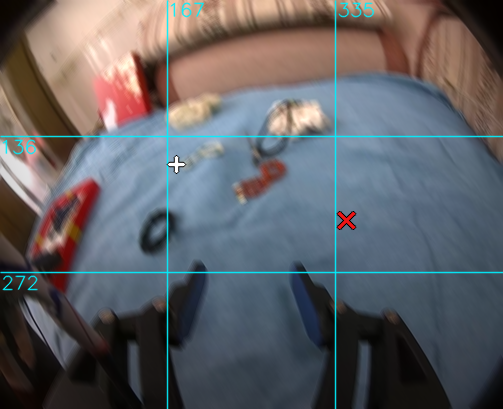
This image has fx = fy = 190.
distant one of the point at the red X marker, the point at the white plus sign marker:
the point at the white plus sign marker
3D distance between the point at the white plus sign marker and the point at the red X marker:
10 inches
